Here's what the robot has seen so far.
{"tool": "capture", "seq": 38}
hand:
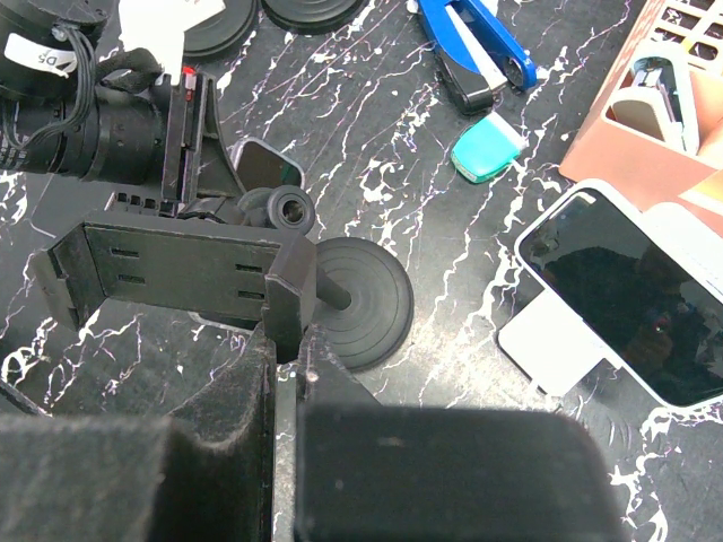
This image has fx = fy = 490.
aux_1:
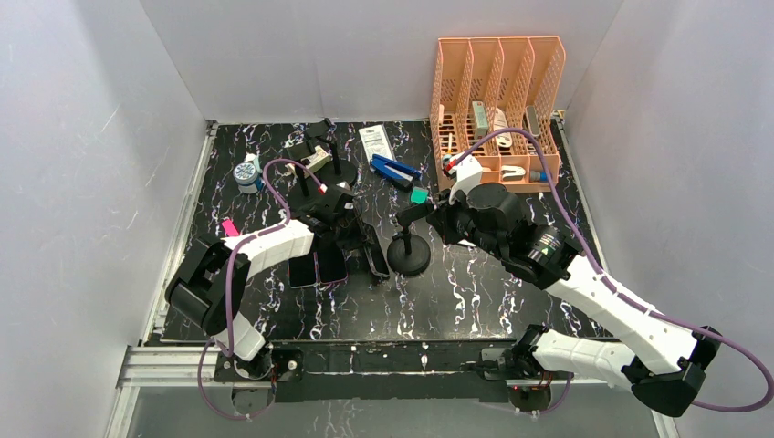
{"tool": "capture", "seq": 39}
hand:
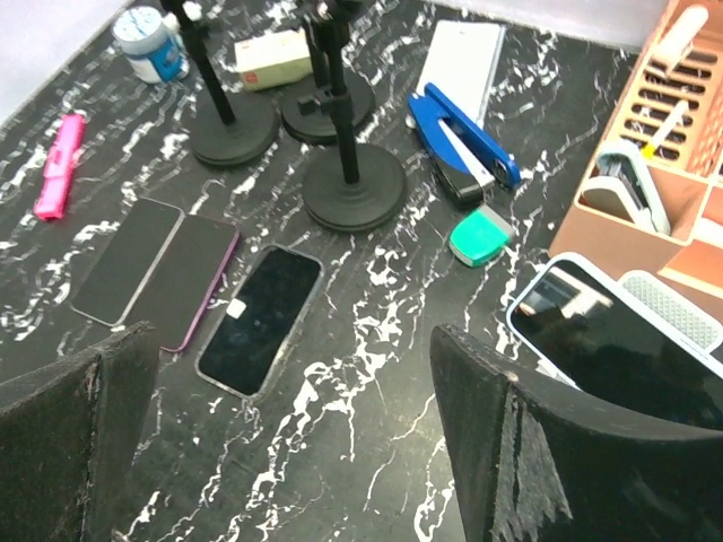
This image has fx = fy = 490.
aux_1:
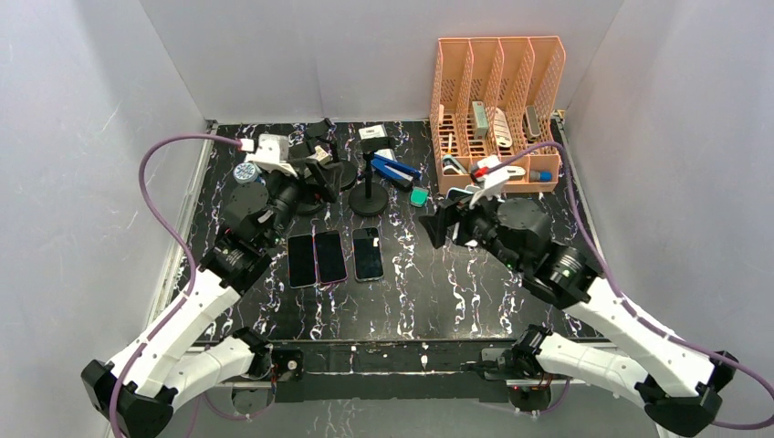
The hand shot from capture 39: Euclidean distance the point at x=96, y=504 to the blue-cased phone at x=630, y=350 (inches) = 12.9
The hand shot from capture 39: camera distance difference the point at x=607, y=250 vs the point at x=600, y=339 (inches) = 3.2
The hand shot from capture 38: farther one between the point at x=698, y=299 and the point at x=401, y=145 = point at x=401, y=145
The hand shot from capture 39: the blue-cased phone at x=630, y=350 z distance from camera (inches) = 13.1
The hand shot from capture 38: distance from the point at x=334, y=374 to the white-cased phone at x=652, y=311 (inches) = 11.0
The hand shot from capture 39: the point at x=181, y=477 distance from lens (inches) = 16.3
